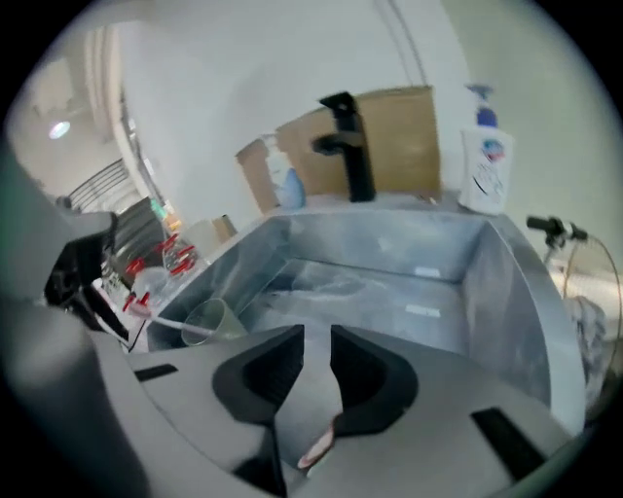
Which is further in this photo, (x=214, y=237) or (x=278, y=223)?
(x=214, y=237)

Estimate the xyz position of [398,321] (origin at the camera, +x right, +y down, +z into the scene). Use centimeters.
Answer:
(13.2, 10.9, 19.7)

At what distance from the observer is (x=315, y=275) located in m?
0.329

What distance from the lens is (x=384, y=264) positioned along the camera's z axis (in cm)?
26.7

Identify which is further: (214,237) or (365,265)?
(214,237)

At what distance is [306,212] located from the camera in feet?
0.956

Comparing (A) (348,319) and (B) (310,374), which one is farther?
(A) (348,319)

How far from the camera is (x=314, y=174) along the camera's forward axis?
36.2cm

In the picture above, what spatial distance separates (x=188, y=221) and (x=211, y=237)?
0.692 m

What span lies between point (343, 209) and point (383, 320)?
7.82 inches

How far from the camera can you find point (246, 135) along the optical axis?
39.7cm

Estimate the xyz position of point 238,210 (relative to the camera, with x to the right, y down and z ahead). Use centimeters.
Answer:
(-38.1, -20.9, 68.8)

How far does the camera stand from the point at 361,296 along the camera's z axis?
255 mm

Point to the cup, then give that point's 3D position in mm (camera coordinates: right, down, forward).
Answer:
(208, 316), at (-170, 106, 197)

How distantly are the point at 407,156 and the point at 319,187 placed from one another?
0.224 metres

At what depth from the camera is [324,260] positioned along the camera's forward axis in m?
0.349

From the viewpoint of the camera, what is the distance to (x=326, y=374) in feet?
0.529

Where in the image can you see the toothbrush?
(315, 449)

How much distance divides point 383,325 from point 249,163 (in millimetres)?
597
